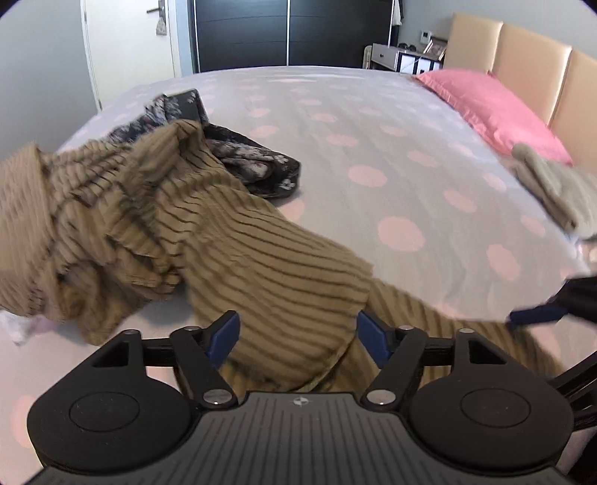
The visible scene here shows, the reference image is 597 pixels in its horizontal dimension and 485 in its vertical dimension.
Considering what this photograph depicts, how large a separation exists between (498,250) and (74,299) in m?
0.544

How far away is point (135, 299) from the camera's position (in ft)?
0.818

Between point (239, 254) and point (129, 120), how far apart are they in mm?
778

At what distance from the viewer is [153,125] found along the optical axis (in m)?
0.318

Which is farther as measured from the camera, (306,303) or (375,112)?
(375,112)

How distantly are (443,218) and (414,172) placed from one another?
13.4 cm

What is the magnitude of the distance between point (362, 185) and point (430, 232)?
13.4 centimetres

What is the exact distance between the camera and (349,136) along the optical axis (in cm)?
56.3

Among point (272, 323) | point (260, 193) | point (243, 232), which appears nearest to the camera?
point (272, 323)

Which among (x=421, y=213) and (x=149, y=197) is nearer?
(x=149, y=197)

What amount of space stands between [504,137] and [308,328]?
896 millimetres

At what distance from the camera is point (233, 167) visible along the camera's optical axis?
340 millimetres

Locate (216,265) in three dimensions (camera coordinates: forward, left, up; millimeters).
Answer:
(224, 71, -15)

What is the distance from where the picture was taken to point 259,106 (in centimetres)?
69.0

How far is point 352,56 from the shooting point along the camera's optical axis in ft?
6.518

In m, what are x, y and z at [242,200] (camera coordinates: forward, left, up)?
(0.258, 0.056, 0.046)

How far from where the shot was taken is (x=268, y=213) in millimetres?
264

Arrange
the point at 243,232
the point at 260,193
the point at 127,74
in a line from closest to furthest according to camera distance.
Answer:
the point at 243,232
the point at 260,193
the point at 127,74

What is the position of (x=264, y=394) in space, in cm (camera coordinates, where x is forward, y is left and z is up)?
(6.0, 0.9, -3.6)

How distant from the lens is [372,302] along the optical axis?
0.226m

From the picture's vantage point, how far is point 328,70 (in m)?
1.140

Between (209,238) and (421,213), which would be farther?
(421,213)

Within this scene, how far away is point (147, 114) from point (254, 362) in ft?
1.163
